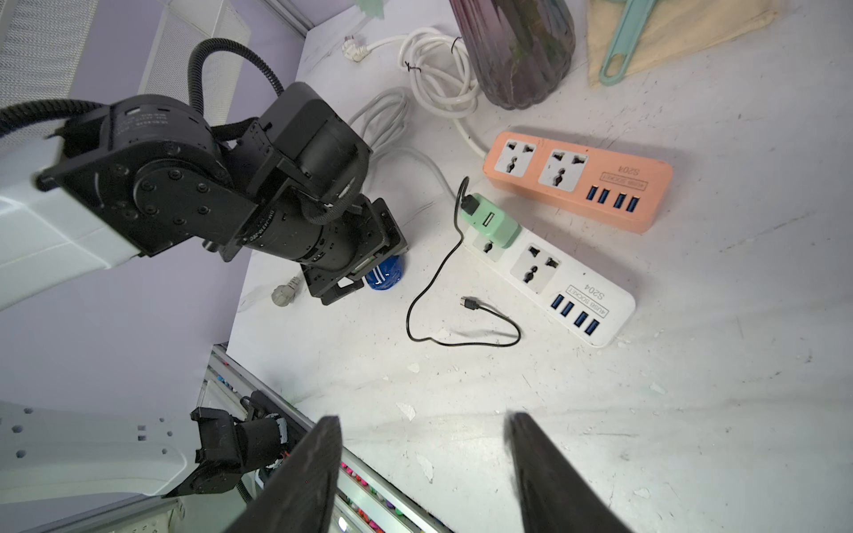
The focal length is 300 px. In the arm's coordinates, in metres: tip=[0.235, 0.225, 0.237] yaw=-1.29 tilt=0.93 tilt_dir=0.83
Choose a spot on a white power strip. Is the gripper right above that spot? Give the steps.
White power strip: at (584, 302)
Spot straight below the gripper: (563, 382)
Gap right in the picture ≈ 0.029 m
Gap up in the picture ≈ 0.061 m
Picture right, in the arm's axes = (cos(yaw), sin(yaw)) = (cos(-1.29), sin(-1.29)) = (0.277, -0.961)
Picture up, in the arm's axes = (-sin(yaw), cos(yaw)) = (0.961, 0.277)
Move = gap right * picture right + gap up * picture up = 0.029 * (0.277, -0.961) + 0.061 * (0.961, 0.277) = (0.067, -0.011) m
Goal = tip + move = (0.235, 0.225) + (0.067, -0.011) = (0.302, 0.214) m
Length of the move = sqrt(0.067^2 + (-0.011)^2) = 0.068 m
Lined up (within 0.02 m)? 0.068 >= 0.02, so no
